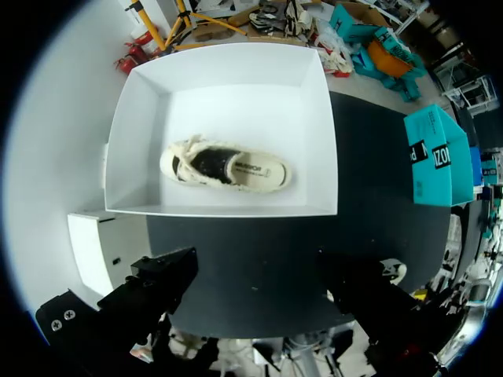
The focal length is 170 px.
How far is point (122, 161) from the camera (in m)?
0.247
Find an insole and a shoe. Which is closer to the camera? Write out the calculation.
Insole: pixel (259, 172), depth ≈ 31.2 cm
Shoe: pixel (192, 161), depth ≈ 28.1 cm
Depths: 28.1 < 31.2
Answer: shoe
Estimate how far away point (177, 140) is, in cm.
33.5
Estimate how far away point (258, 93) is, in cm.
33.8
